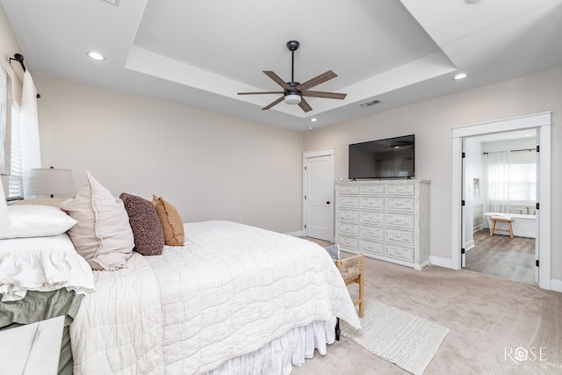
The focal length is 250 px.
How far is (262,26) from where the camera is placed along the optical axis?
2.50 m

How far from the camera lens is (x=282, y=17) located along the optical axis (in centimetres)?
236

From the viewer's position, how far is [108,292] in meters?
1.10

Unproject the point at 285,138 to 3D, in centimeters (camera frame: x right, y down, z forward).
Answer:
(11, -111, 555)

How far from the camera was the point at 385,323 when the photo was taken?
2150 mm

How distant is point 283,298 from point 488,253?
473 cm

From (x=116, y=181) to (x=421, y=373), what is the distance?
391 cm

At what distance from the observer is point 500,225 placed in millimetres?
6195

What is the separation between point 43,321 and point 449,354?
2.35 meters

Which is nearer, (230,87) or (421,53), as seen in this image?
(421,53)

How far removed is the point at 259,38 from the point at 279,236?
7.02 ft

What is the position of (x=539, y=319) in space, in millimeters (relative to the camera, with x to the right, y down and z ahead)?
(2347, 1196, 2225)

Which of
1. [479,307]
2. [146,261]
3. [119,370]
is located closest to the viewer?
[119,370]

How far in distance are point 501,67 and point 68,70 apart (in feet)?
16.4

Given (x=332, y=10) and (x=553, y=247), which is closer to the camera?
(x=332, y=10)

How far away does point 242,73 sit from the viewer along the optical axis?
348cm

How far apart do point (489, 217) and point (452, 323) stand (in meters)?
5.49

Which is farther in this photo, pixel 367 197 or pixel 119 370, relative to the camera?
pixel 367 197

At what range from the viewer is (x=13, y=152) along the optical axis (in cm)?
220

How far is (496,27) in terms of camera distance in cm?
214

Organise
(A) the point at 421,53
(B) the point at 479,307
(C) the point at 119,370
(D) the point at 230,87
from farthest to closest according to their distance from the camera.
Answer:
(D) the point at 230,87, (A) the point at 421,53, (B) the point at 479,307, (C) the point at 119,370

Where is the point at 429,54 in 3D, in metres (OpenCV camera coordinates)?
(1.83, -1.63, 3.01)

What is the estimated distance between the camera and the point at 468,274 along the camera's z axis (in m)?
3.36
